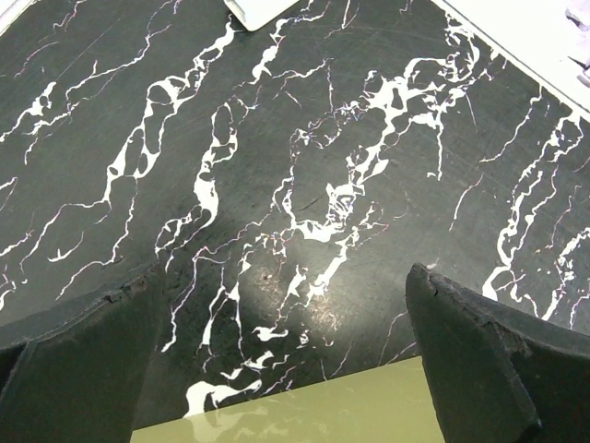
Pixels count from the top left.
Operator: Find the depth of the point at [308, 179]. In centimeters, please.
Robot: 28.6cm, roughly.
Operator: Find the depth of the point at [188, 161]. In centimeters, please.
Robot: 27.6cm, roughly.
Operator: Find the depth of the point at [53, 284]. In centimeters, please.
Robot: 25.4cm, roughly.
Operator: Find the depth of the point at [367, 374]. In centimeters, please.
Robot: 27.6cm, roughly.
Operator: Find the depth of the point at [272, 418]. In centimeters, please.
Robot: 26.0cm, roughly.
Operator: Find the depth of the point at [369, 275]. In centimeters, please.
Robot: 28.5cm, roughly.
